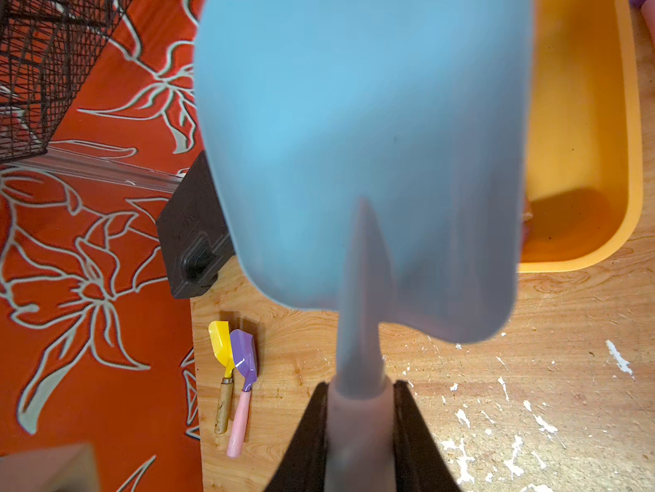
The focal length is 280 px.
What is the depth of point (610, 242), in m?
0.20
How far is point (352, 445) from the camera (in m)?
0.07
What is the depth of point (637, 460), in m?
0.23
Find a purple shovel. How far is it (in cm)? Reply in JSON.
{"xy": [244, 349], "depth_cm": 49.2}
